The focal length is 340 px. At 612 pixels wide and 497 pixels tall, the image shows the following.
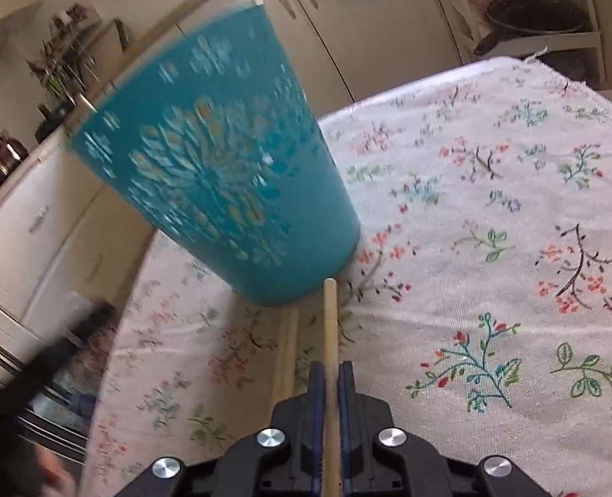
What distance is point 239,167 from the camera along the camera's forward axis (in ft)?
0.484

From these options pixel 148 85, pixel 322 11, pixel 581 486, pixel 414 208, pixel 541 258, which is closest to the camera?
pixel 581 486

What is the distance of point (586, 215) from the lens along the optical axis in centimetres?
13.9

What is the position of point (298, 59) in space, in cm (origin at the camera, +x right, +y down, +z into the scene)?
(-3.5, -59.9, 93.8)

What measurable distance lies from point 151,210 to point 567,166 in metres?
0.252

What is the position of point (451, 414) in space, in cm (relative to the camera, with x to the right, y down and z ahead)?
(6.0, 6.8, 11.6)

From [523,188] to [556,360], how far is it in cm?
11.6

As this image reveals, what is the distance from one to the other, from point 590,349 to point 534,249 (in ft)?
0.209

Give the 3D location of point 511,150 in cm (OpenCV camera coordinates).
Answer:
(14.6, -7.6, 20.4)

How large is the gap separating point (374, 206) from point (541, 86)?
8.63 inches

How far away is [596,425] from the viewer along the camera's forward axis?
76 mm

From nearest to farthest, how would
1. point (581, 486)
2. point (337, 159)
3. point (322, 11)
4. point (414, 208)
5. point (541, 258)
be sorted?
point (581, 486) < point (541, 258) < point (414, 208) < point (337, 159) < point (322, 11)

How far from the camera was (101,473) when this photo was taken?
185 millimetres

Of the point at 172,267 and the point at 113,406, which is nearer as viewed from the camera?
the point at 113,406

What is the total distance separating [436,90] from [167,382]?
1.229 feet

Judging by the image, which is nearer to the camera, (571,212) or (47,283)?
(571,212)

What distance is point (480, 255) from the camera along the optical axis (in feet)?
0.534

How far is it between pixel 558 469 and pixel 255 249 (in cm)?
17.6

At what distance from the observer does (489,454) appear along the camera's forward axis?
96mm

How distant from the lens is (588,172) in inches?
6.11

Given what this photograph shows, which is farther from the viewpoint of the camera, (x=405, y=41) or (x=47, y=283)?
(x=47, y=283)

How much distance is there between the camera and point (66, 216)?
1148 mm

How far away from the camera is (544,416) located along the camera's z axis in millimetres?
93
